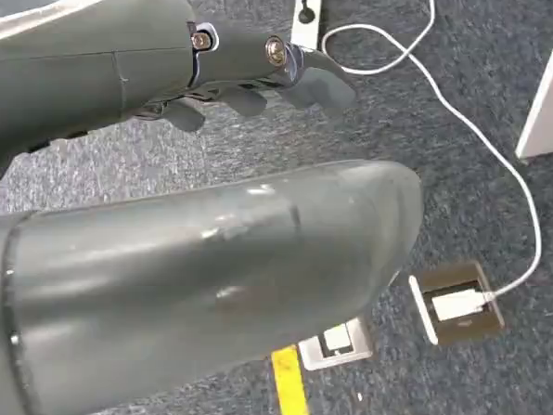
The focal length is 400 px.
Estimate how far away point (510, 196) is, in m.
0.706
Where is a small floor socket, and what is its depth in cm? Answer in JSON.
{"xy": [459, 317], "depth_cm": 65.5}
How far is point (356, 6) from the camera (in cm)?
90.3
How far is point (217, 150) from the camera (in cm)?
85.1
